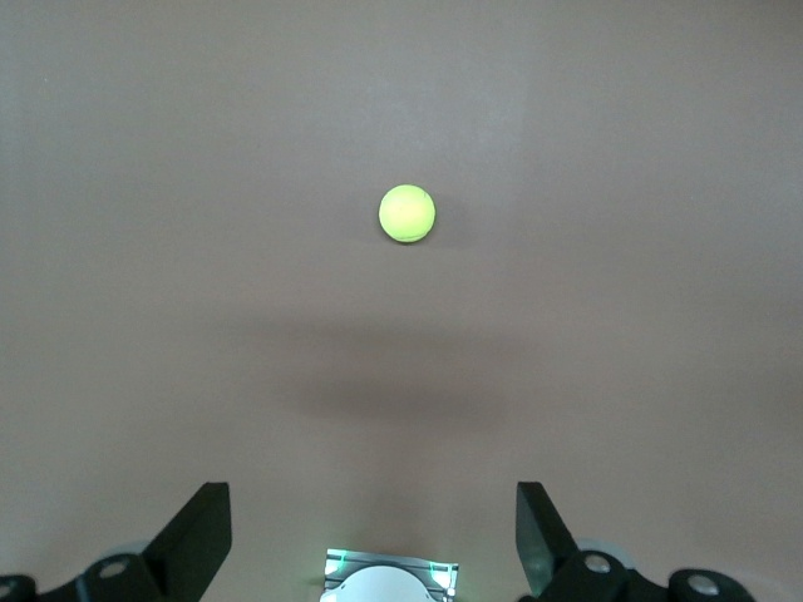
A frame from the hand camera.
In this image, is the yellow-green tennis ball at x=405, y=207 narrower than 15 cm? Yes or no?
Yes
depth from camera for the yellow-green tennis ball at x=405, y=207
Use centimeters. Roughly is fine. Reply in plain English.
The yellow-green tennis ball at x=405, y=207 sits 56 cm from the camera.
